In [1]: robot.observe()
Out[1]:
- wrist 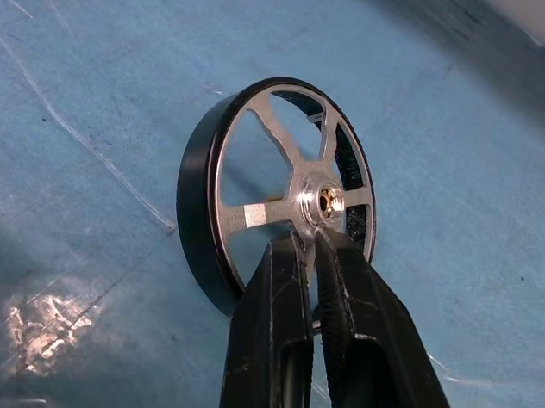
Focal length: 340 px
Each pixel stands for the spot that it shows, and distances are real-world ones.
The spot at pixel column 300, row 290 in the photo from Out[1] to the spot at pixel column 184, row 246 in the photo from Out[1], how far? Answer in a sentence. Going straight from the spot at pixel column 300, row 290 in the photo from Out[1] to the spot at pixel column 184, row 246 in the photo from Out[1] covers 0.045 meters.
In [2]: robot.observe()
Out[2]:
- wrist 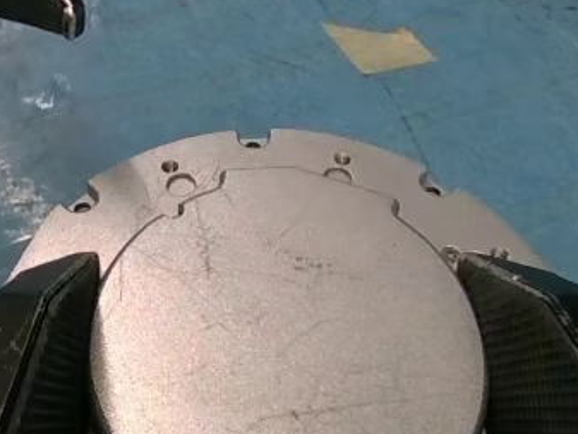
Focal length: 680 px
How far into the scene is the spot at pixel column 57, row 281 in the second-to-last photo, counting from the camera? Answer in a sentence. The spot at pixel column 57, row 281 in the second-to-last photo appears at a camera distance of 0.104 meters.
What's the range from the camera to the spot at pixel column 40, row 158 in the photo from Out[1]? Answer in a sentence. The depth of the spot at pixel column 40, row 158 in the photo from Out[1] is 0.119 meters.
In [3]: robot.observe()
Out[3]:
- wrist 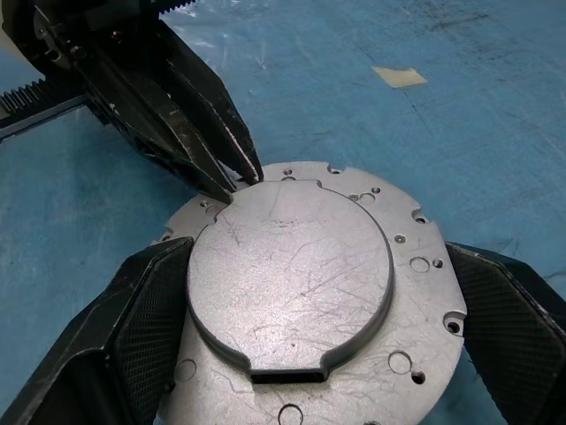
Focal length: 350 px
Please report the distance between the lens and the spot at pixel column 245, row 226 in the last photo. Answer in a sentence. The depth of the spot at pixel column 245, row 226 in the last photo is 0.098 meters.
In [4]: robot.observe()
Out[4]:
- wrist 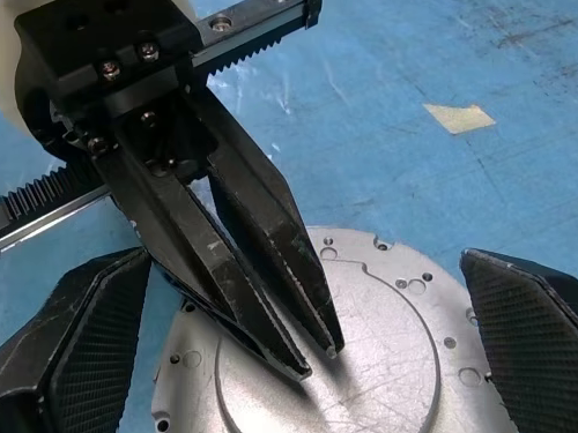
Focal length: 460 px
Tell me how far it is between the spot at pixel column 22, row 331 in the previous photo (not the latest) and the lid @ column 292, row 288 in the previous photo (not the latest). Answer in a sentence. A straight line from the spot at pixel column 22, row 331 in the previous photo (not the latest) to the lid @ column 292, row 288 in the previous photo (not the latest) would be 0.119 meters long.
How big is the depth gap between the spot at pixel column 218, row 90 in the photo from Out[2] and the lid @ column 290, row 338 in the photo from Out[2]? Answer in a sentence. The additional distance from the camera to the spot at pixel column 218, row 90 in the photo from Out[2], beyond the lid @ column 290, row 338 in the photo from Out[2], is 0.101 meters.
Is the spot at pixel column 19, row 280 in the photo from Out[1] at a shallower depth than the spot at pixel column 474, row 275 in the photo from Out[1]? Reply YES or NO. YES.
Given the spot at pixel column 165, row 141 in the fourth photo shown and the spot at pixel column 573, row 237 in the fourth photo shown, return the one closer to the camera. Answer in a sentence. Of the spot at pixel column 573, row 237 in the fourth photo shown and the spot at pixel column 165, row 141 in the fourth photo shown, the one nearer the lens is the spot at pixel column 165, row 141 in the fourth photo shown.
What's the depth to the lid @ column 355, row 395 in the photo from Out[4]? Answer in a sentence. The lid @ column 355, row 395 in the photo from Out[4] is at a depth of 0.107 meters.
